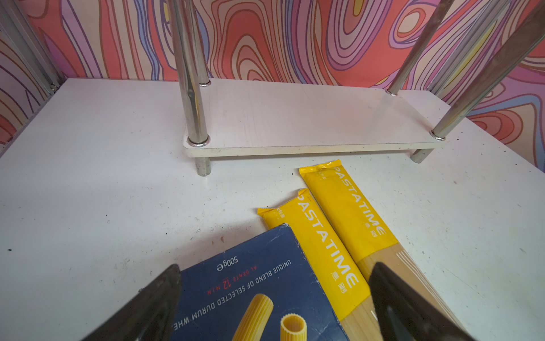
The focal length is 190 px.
What advance is still needed to bring the fingertips level with the yellow bag at <370, 240> (inches)? 4.9
From the wrist camera, does the yellow bag at <370, 240> show up left or right of the gripper? right
